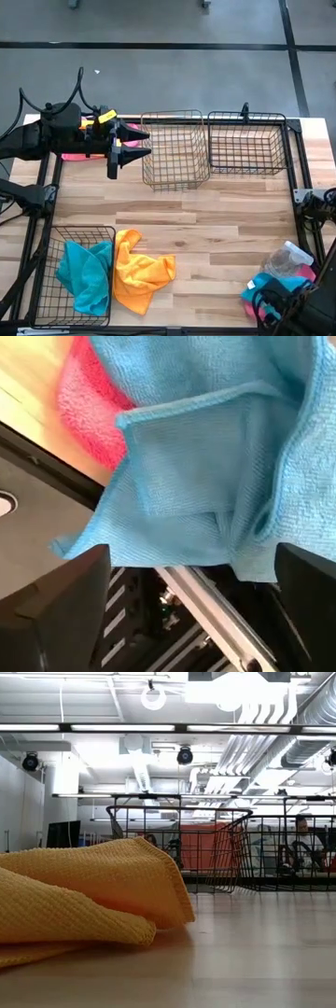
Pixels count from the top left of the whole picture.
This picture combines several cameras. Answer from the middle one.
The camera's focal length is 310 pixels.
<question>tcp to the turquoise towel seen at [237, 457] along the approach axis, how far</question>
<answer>0.084 metres</answer>
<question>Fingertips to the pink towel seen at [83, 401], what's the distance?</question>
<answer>0.138 metres</answer>
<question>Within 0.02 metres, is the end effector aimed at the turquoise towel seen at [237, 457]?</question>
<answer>No</answer>
